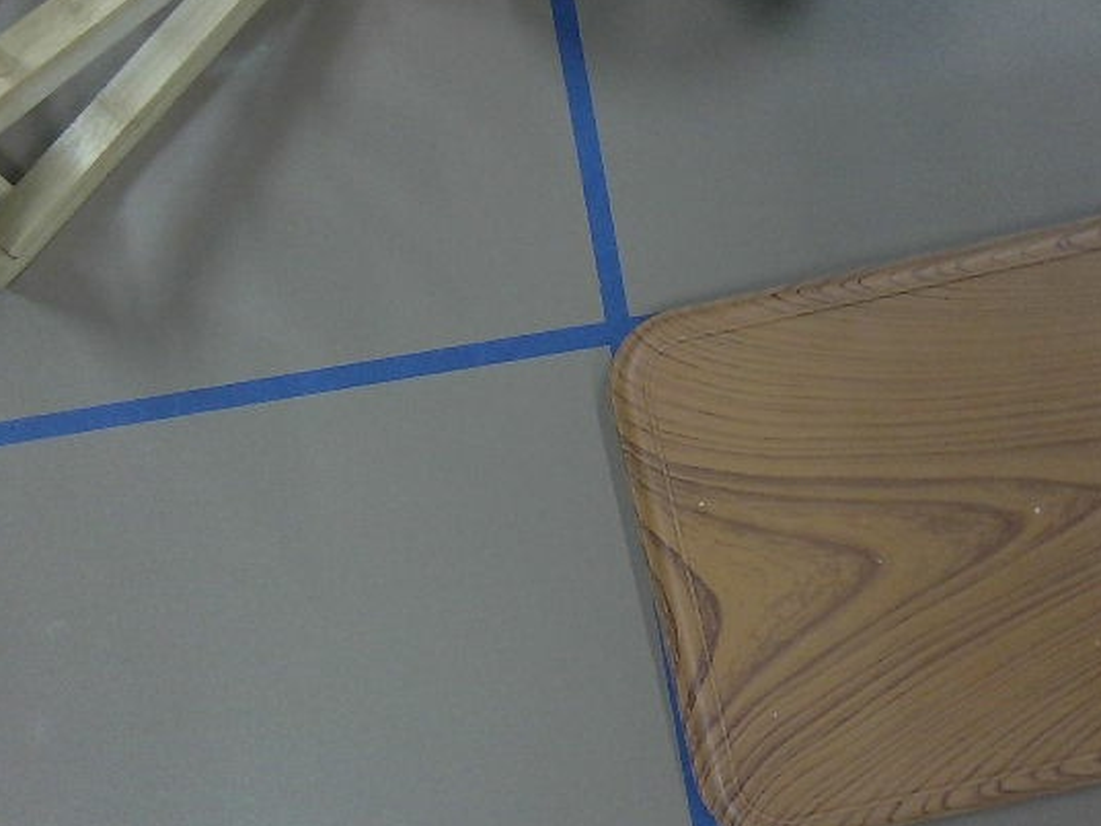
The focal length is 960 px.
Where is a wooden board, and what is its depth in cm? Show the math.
Pixel: (902, 471)
Edge pixels: (886, 269), (1002, 801)
Size in pixels = √((1002 - 886)² + (801 - 269)²) = 544 px
Actual size ≈ 21.0 cm
Distance = focal length · actual size / size in pixels = 960 · 21.0 / 544 = 37.1 cm
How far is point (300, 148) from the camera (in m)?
0.40
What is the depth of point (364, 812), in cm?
38.4
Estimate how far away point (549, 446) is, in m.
0.39
